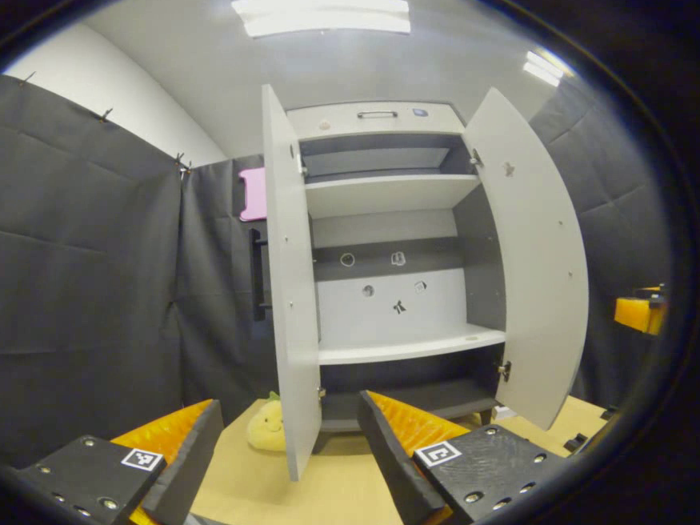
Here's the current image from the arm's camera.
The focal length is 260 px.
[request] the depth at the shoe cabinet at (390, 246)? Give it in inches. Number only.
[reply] 34.2
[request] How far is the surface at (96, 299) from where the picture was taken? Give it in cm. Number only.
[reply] 56.8
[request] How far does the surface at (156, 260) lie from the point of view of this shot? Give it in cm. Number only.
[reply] 93.8
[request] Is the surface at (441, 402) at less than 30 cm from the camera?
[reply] nope
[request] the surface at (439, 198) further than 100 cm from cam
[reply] nope
